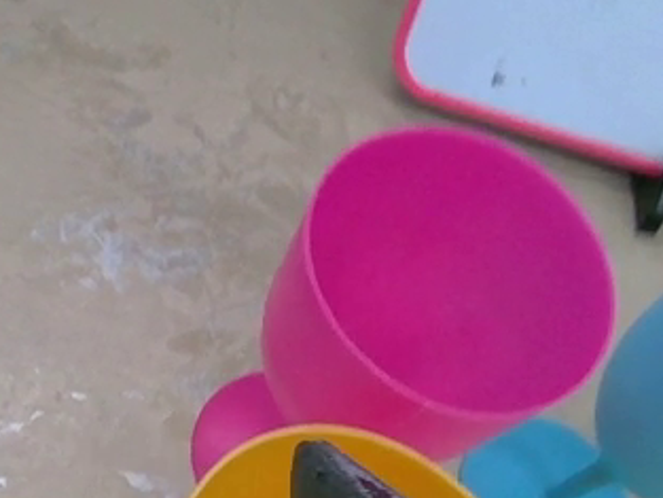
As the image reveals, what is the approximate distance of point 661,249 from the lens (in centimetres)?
49.4

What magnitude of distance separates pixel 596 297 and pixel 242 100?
254 mm

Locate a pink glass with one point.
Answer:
[428,291]

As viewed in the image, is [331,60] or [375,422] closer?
[375,422]

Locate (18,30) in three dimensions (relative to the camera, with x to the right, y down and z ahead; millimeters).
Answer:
(-157, -111, 444)

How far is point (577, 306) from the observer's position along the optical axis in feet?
0.85

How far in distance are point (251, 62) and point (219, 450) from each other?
0.21 meters

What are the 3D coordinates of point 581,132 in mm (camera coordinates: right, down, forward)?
(116, -55, 480)

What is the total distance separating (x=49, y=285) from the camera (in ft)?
1.25

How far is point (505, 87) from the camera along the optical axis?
0.47 metres

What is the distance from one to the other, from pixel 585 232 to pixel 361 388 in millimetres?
78

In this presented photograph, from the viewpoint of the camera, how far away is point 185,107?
1.480ft

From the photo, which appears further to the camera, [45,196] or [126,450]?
[45,196]

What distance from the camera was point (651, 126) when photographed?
480 mm

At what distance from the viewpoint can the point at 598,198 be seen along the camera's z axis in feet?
1.63

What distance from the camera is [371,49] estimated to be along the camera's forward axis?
50.8 centimetres

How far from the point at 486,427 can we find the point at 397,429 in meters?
0.02

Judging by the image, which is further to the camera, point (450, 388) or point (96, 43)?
point (96, 43)
